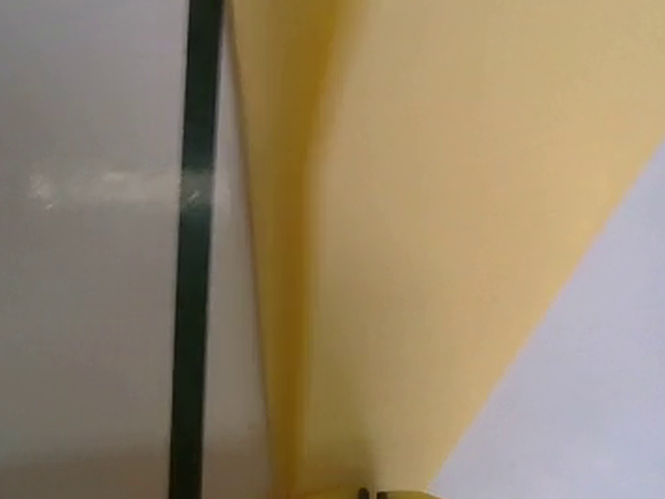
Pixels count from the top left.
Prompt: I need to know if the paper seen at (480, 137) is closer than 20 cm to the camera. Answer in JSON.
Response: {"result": true}

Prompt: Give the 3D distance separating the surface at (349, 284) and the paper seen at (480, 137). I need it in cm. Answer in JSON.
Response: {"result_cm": 2.6}

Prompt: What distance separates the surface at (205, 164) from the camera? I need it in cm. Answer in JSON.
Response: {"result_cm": 8.2}

